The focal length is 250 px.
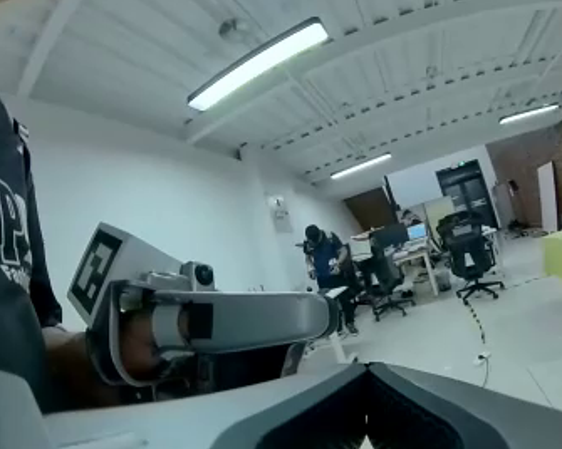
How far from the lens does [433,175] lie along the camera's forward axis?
4.976 metres

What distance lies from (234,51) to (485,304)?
11.971 ft

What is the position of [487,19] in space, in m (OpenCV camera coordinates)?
(1.810, -2.154, 1.593)

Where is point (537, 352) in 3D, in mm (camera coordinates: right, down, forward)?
(1675, 900, 1014)

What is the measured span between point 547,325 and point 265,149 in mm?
4197

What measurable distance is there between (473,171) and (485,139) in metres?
1.243

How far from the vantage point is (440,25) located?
5.239 ft

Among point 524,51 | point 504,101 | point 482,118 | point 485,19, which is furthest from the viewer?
point 482,118

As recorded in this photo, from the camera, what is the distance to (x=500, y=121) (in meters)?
3.109

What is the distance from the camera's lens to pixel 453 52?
7.075 ft

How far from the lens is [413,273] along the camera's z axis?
4.458 metres

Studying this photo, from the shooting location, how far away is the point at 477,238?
91.79 inches

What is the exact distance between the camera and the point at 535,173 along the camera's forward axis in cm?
405.1

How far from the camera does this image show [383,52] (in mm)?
2234

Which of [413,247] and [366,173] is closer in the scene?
[413,247]

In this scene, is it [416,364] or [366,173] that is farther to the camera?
[366,173]

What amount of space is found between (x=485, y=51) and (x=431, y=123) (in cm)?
197.9

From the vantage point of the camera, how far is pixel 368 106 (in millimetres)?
3247

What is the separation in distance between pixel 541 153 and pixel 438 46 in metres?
4.928

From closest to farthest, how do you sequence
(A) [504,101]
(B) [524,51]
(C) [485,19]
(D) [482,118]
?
1. (C) [485,19]
2. (B) [524,51]
3. (A) [504,101]
4. (D) [482,118]

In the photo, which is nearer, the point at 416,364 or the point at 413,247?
the point at 416,364

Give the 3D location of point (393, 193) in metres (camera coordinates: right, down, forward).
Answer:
(2.469, -0.739, 5.316)

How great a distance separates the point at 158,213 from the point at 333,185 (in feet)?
12.324
